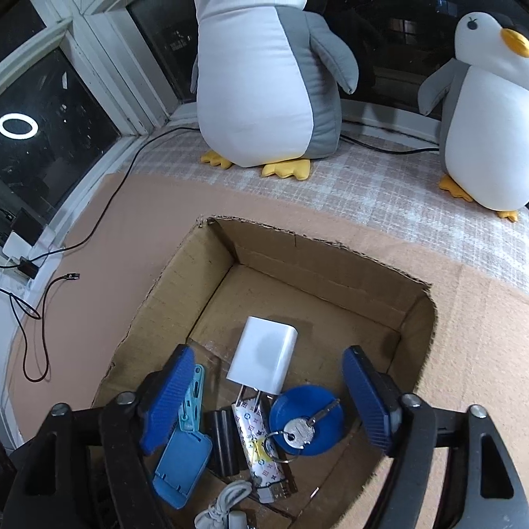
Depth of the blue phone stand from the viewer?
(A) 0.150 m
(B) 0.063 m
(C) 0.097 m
(A) 0.150 m
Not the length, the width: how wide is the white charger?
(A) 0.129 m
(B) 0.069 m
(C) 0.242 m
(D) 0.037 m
(D) 0.037 m
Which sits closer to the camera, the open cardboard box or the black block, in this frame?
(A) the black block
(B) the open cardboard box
(A) the black block
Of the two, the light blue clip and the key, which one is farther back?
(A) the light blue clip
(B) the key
(A) the light blue clip
